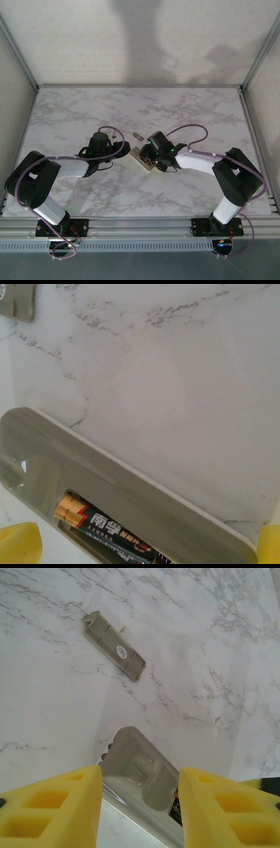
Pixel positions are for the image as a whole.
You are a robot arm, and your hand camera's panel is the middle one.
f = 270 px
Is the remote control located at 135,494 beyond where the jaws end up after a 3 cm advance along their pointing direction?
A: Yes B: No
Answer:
B
